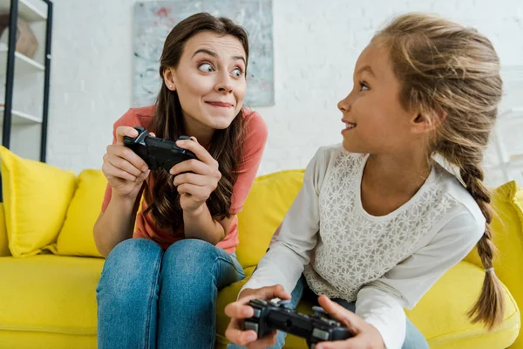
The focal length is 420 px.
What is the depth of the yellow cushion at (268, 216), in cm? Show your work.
Edge pixels: (298, 169), (243, 267)
Real size ≈ 37.4 cm
Size in pixels = sqrt((298 - 243)^2 + (267 - 169)^2) = 112 px
Distance from the camera = focal length * real size / size in pixels = 420 * 37.4 / 112 = 140.2 cm
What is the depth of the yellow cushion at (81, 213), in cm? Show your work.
Edge pixels: (86, 169), (79, 256)
Real size ≈ 31.2 cm
Size in pixels = sqrt((86 - 79)^2 + (256 - 169)^2) = 87 px
Distance from the camera = focal length * real size / size in pixels = 420 * 31.2 / 87 = 150.6 cm
